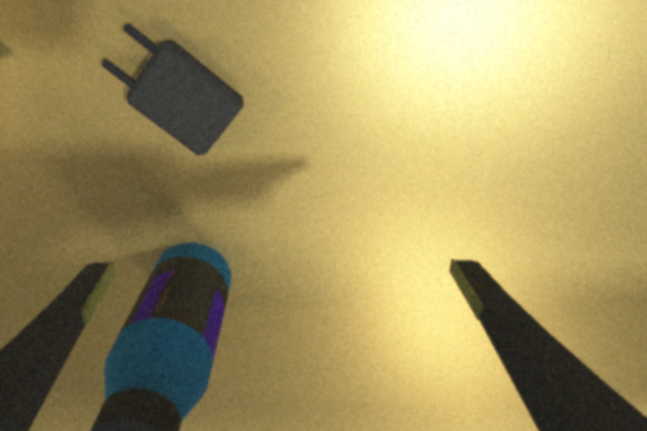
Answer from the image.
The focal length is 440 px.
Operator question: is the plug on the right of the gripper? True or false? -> False
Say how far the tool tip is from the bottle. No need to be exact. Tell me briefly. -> Close to 3 inches.
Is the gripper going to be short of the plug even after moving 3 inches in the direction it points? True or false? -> True
